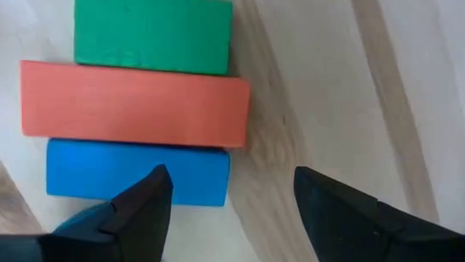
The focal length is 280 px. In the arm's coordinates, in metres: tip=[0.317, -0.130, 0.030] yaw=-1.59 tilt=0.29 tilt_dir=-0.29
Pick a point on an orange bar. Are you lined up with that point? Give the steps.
Orange bar: pixel (95, 103)
Going straight down, the gripper lands at: (229, 175)
Gap right in the image ≈ -0.054 m
Gap up in the image ≈ 0.030 m
Image right, in the arm's axes = (cos(yaw), sin(yaw)) = (cos(-1.59), sin(-1.59)) = (-0.019, -1.000)
Image up, in the arm's axes = (-sin(yaw), cos(yaw)) = (1.000, -0.019)
Move = gap right × image right + gap up × image up = -0.054 × (-0.019, -1.000) + 0.030 × (1.000, -0.019) = (0.031, 0.053) m
New position = tip + move = (0.317, -0.130) + (0.031, 0.053) = (0.348, -0.077) m
Length of the move = √(0.031² + 0.053²) = 0.061 m
Lined up (within 0.02 m)? 0.061 ≥ 0.02, so no
